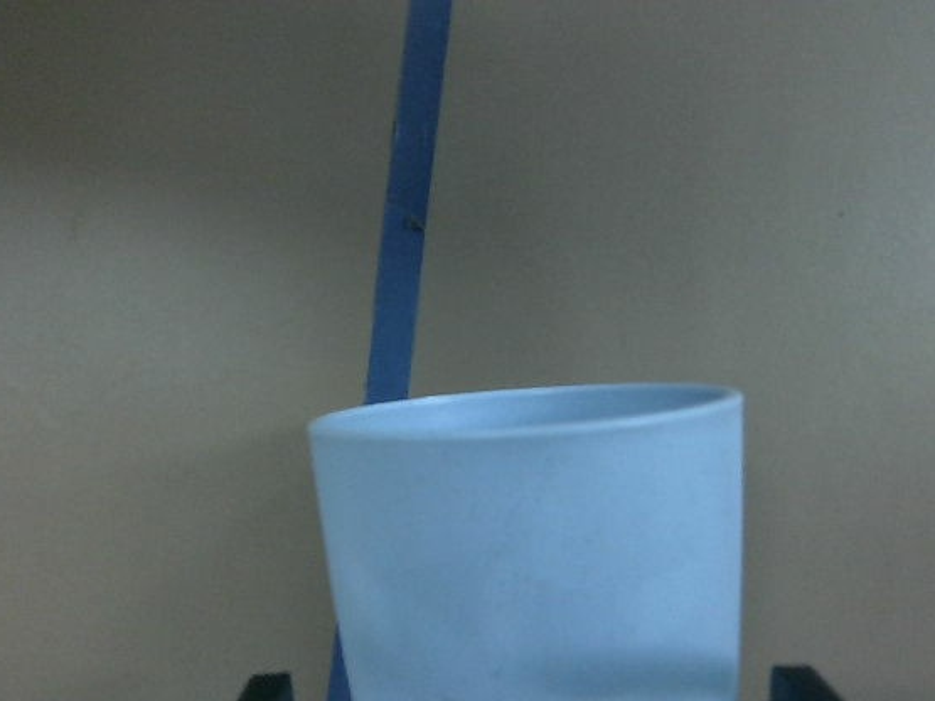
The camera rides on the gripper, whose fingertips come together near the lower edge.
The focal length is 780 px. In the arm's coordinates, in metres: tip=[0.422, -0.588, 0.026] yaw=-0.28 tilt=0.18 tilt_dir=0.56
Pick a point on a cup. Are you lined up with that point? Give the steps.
Cup: at (534, 546)
Going straight down, the gripper lands at: (526, 689)
Gap right in the picture ~ -0.005 m
Gap up in the picture ~ 0.035 m
Picture right, in the arm's axes = (cos(yaw), sin(yaw)) = (cos(-0.28), sin(-0.28)) = (0.961, -0.276)
Picture up, in the arm's axes = (-sin(yaw), cos(yaw)) = (0.276, 0.961)
Move = gap right * picture right + gap up * picture up = -0.005 * (0.961, -0.276) + 0.035 * (0.276, 0.961) = (0.005, 0.035) m
Target = tip + move = (0.422, -0.588) + (0.005, 0.035) = (0.427, -0.553) m
Distance to move = sqrt(0.005**2 + 0.035**2) = 0.035 m
Lined up (within 0.02 m)? 0.035 >= 0.02, so no
